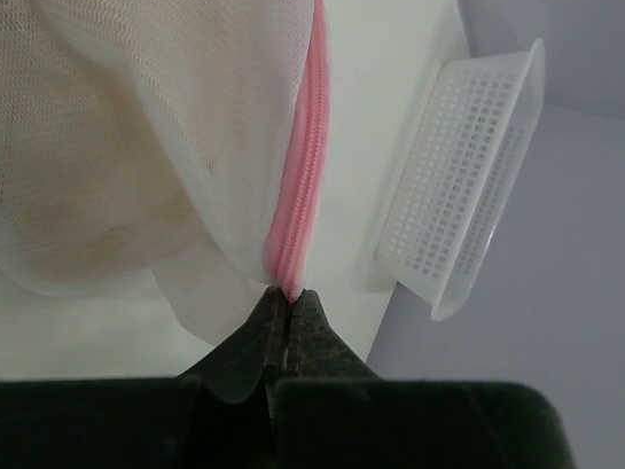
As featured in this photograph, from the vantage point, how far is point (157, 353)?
0.293 m

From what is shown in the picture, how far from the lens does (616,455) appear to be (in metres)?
0.620

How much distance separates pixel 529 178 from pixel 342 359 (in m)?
0.733

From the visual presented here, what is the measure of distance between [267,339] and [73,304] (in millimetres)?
172

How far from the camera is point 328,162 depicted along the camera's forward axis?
1.328 feet

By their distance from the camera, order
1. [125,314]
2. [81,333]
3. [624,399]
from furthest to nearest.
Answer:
1. [624,399]
2. [125,314]
3. [81,333]

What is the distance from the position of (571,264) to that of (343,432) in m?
0.760

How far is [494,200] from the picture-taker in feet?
2.343

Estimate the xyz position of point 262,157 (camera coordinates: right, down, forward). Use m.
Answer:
(-0.016, -0.025, 0.147)

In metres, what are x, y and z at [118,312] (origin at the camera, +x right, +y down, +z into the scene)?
(-0.111, 0.045, 0.254)

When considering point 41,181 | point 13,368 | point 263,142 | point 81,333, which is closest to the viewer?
point 263,142

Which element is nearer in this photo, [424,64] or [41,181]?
[41,181]

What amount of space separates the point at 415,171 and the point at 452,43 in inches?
6.65

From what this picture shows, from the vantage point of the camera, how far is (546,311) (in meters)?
0.686

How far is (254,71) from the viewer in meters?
0.159

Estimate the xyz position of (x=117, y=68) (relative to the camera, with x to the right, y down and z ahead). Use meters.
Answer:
(-0.071, -0.060, 0.163)

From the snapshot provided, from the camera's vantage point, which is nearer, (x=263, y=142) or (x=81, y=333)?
(x=263, y=142)

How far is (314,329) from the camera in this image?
0.340 feet

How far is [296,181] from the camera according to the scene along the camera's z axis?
13.5cm

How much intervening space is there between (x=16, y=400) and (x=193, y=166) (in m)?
0.136

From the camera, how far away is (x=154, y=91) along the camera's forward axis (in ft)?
0.517

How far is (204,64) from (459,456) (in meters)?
0.167

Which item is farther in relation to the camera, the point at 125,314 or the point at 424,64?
the point at 424,64
